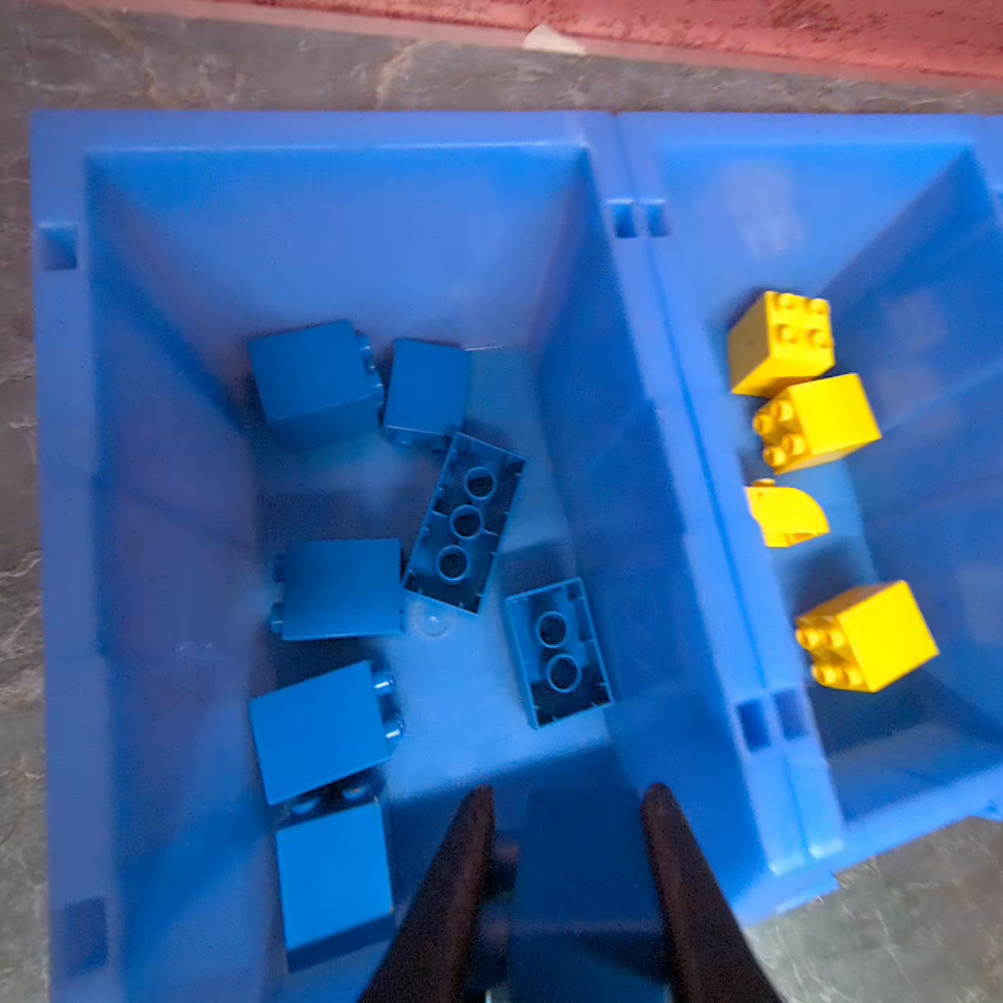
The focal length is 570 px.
Prompt: The blue lego at <463, 527> doesn't move. Which way, right or left, does the yellow brick at <781, 339> need to travel in the image to reach it?
Response: Left.

Prompt: Hey, can you tell me if the blue lego at <463, 527> is narrower than 2 cm?
Response: No.

Prompt: Seen in the photo, is the blue brick at <430, 384> positioned left or right of the yellow brick at <781, 339>?
Response: Left.

Prompt: Is the width of the yellow brick at <781, 339> smaller than 9 cm?
Response: Yes.

Prompt: Image question: is the blue lego at <463, 527> up or down from the yellow brick at <781, 339>?
Response: Down.

